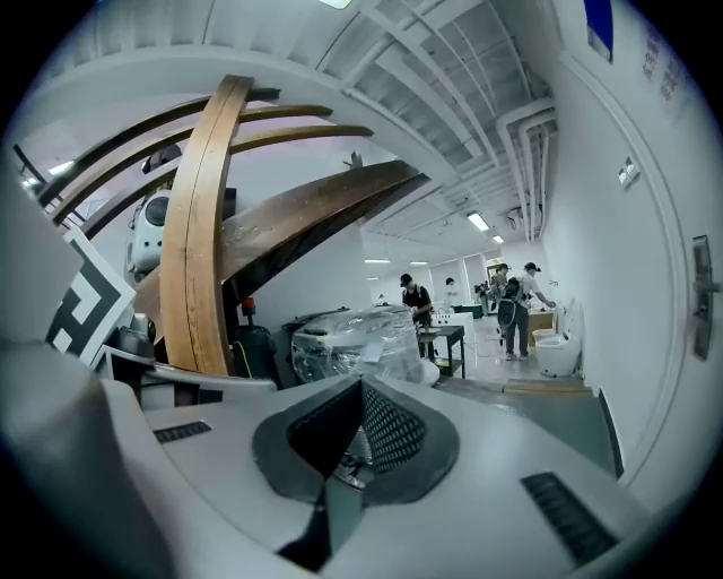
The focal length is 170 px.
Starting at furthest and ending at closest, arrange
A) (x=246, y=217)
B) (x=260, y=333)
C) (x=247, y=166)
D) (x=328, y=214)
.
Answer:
(x=247, y=166) → (x=260, y=333) → (x=328, y=214) → (x=246, y=217)

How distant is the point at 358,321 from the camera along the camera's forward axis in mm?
813

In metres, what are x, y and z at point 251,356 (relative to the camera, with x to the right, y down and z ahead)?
(-0.624, 0.370, 0.854)

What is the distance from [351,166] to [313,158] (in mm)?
781

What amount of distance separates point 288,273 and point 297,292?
0.794 ft

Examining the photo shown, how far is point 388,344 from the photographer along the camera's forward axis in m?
0.827

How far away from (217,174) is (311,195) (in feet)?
1.387

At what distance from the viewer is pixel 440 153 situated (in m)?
1.360

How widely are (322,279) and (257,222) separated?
1.552 meters

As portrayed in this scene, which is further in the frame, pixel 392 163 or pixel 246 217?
pixel 392 163

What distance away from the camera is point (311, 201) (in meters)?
0.725

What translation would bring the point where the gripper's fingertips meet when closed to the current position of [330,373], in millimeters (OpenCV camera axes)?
(-133, 329, 647)

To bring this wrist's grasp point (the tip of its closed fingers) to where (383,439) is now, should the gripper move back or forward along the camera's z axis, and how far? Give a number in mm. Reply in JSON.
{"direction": "back", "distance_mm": 29}

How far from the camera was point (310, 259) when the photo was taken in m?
2.046

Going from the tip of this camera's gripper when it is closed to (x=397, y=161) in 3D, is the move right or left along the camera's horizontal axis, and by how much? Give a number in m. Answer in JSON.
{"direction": "right", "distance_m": 0.323}

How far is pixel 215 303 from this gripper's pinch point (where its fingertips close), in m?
0.439

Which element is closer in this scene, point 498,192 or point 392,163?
point 392,163

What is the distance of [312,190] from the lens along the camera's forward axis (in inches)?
28.88

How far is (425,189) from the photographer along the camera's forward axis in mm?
1802

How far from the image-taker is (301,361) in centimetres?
87.9

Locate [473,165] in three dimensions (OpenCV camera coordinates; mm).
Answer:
(1211, -1350, 1392)

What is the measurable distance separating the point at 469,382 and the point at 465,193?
266.7 cm

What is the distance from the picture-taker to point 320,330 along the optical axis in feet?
2.658

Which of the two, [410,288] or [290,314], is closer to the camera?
[290,314]

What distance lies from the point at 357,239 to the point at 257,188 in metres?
1.572

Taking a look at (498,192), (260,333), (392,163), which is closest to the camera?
(260,333)

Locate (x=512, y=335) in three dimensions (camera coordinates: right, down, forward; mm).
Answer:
(2593, 738, 2327)
